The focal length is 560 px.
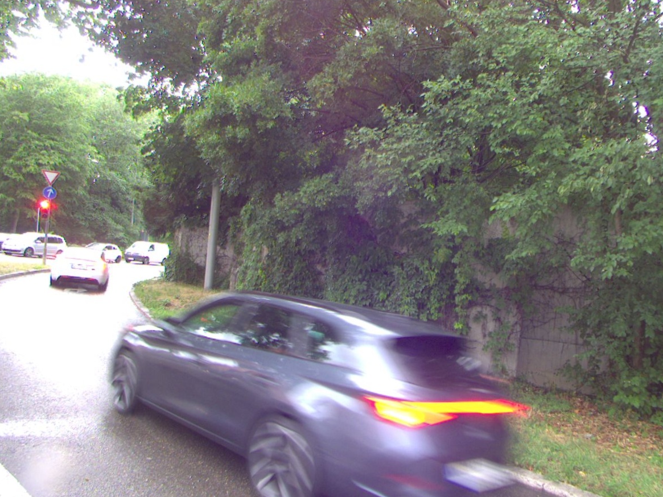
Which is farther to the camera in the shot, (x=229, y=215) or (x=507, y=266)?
(x=229, y=215)

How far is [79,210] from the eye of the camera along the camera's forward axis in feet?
212

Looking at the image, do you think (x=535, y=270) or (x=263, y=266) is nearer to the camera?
(x=535, y=270)

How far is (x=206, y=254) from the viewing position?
25488mm

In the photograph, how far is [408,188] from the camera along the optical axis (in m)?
8.05

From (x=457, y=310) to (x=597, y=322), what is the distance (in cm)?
186

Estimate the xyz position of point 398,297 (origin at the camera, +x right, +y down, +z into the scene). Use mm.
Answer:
(1128, 785, 9241)

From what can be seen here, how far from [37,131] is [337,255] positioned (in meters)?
55.6

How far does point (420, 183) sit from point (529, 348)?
4.44 m

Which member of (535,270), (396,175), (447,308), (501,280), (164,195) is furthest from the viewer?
(164,195)

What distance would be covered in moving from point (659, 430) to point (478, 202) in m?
3.72

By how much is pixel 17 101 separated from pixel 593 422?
61.8 metres

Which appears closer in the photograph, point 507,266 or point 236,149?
point 507,266

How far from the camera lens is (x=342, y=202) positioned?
8.81 metres

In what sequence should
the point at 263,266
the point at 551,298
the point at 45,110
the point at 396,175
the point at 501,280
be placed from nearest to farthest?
the point at 396,175, the point at 501,280, the point at 551,298, the point at 263,266, the point at 45,110

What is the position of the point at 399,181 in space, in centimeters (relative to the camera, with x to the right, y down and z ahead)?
(87, -81, 712)

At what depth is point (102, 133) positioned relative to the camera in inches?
2591

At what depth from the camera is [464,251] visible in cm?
769

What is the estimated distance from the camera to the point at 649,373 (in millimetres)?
7385

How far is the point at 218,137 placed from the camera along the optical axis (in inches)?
393

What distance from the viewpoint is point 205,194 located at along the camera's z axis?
24620mm

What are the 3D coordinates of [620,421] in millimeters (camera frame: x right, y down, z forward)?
(3851, 2218, 7135)

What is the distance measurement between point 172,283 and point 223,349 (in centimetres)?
2112
